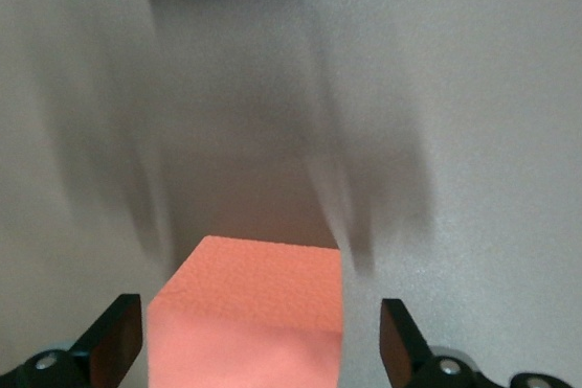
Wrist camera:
Work out how far the gripper fingertips are from the orange cube near (247, 329). Roughly is fine. Tell me briefly. I estimate 5 cm.
